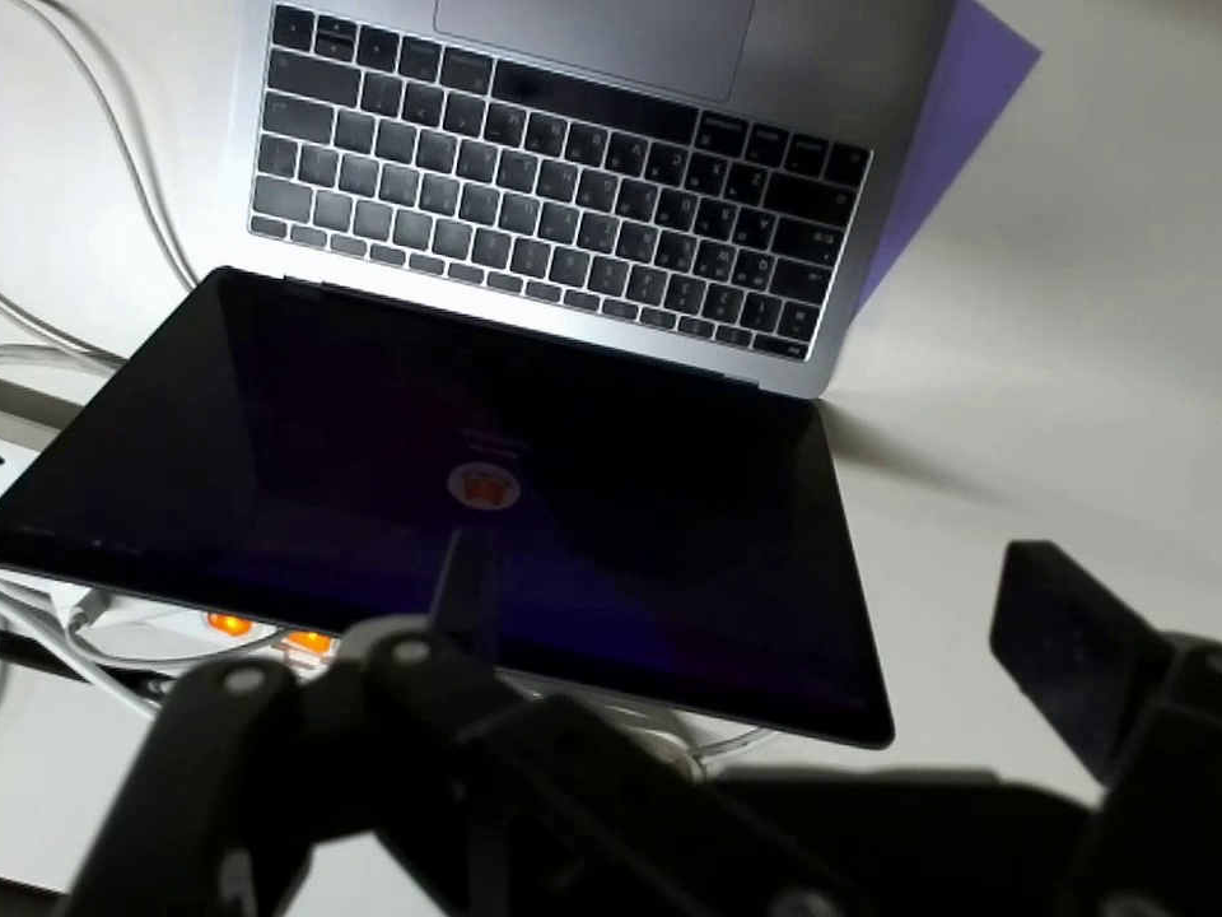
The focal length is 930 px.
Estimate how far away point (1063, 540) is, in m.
0.506
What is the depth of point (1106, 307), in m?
0.466
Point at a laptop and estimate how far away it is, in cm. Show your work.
Position in the image: (582, 170)
Edge pixels: (225, 199), (891, 199)
Span in pixels = 891 - 225 = 666 px
True span ≈ 31.7 cm
Depth = focal length × true span / span in pixels = 930 × 31.7 / 666 = 44.3 cm
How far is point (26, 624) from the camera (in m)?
0.517
